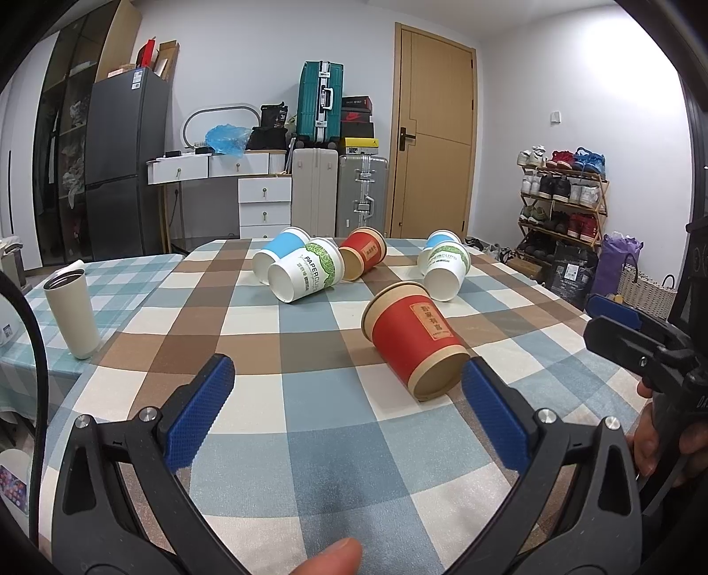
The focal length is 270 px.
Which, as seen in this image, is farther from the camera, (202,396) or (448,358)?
(448,358)

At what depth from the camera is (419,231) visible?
101.40 inches

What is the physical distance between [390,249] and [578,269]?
4.382 feet

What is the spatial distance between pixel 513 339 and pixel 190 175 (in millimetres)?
1808

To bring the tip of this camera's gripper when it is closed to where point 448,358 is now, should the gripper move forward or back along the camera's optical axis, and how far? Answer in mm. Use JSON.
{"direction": "forward", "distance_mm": 46}

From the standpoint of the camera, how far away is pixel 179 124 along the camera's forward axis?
5.386ft

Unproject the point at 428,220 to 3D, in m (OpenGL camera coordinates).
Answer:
(0.792, 0.576, -2.560)

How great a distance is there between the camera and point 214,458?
0.134 metres

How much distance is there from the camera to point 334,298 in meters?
0.365

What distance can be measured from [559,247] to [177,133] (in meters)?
2.921

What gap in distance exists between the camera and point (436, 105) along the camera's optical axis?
2166mm

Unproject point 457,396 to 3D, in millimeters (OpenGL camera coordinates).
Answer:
(93, -99, -201)

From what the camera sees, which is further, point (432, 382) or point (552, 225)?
point (552, 225)

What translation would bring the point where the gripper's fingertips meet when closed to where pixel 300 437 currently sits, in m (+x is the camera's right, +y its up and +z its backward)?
(-0.032, -0.074, -0.031)

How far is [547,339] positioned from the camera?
10.79 inches

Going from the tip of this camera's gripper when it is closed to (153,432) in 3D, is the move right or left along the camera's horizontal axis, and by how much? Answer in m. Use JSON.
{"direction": "left", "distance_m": 0.059}

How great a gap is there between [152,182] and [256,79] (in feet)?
3.816

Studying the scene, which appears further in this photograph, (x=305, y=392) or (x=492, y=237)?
(x=492, y=237)

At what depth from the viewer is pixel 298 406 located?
0.621 feet

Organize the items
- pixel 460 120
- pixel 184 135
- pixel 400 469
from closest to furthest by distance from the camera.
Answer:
pixel 400 469, pixel 184 135, pixel 460 120

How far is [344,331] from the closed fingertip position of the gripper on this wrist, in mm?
163

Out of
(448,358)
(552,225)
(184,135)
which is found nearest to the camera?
(448,358)

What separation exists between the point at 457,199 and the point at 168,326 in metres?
2.810

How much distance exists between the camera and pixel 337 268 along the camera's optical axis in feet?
1.203

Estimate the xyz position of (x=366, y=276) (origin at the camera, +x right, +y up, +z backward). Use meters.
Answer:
(0.030, 0.005, -0.444)

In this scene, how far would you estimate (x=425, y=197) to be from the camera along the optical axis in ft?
8.104

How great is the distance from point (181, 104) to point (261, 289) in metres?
2.260
